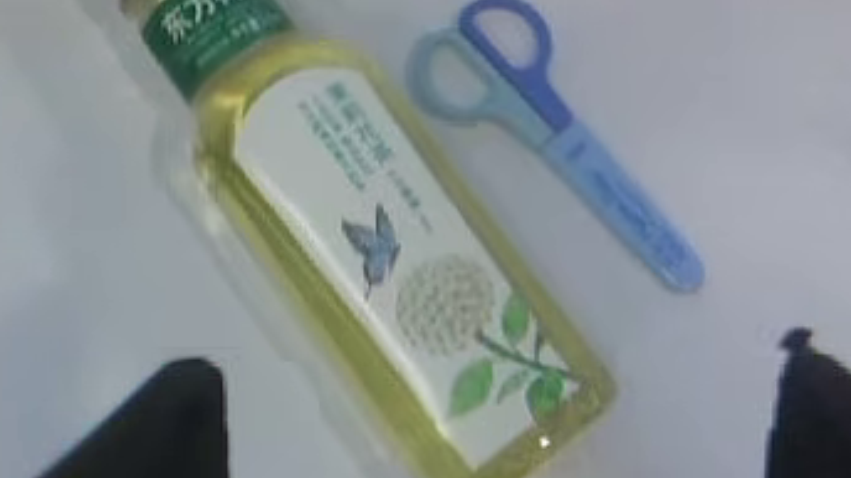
* **the bottle near (x=357, y=241) side-to-side offset from the jaws:** 1.5 inches left
* **jaw tips to the bottle near (x=357, y=241) forward along the approach axis:** 7.9 inches
